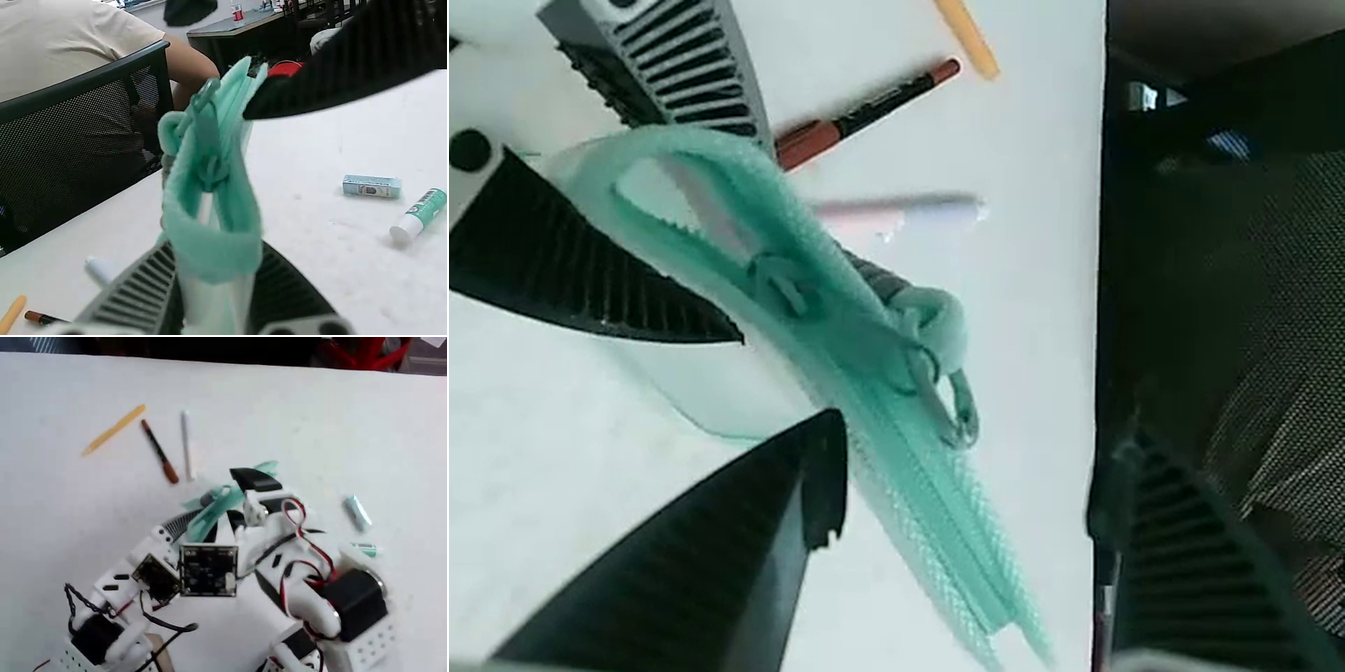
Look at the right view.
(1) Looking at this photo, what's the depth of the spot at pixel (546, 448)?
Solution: I'd estimate 0.303 m.
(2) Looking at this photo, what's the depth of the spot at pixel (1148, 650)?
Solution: I'd estimate 0.084 m.
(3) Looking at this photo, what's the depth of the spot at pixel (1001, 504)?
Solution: I'd estimate 0.481 m.
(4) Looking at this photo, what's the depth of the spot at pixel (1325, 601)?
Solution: I'd estimate 0.600 m.
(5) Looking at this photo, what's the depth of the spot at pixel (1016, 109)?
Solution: I'd estimate 0.483 m.
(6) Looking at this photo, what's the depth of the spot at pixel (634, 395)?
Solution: I'd estimate 0.324 m.
